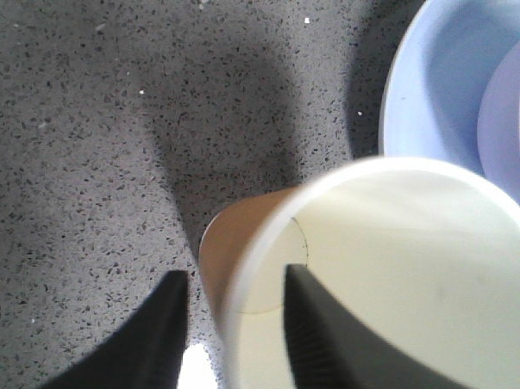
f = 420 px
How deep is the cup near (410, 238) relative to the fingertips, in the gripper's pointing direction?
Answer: 2 cm
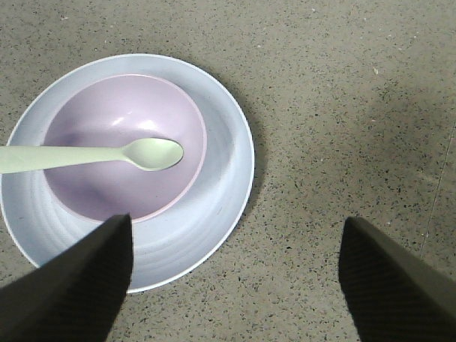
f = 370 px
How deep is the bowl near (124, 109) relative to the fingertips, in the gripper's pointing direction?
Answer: 24 cm
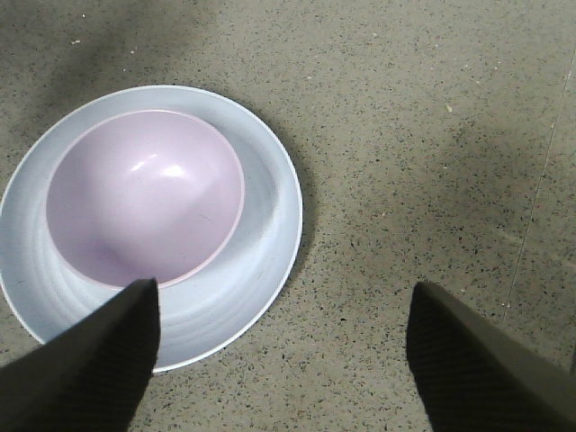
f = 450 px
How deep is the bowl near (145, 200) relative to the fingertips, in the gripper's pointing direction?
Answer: 22 cm
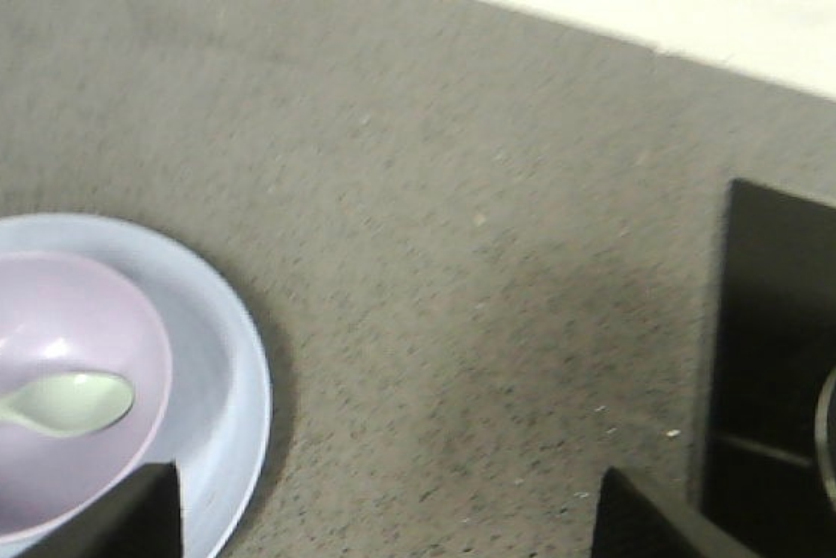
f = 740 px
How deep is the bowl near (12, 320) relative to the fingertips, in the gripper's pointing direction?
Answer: 24 cm
